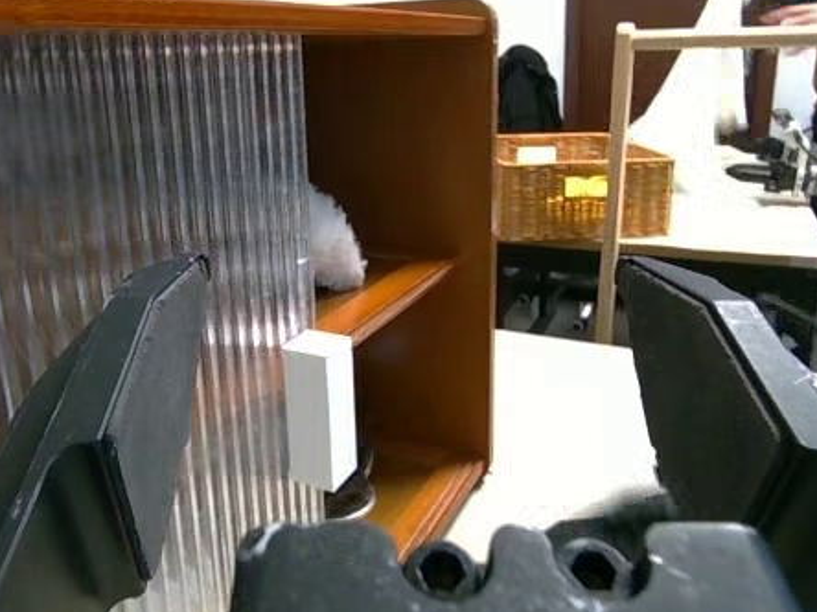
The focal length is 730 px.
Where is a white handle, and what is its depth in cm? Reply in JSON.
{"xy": [319, 405], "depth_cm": 33.3}
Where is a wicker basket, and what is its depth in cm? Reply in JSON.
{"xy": [582, 184], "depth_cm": 105.8}
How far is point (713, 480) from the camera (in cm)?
8.2
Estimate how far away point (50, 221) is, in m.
0.211
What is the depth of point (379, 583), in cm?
6.0
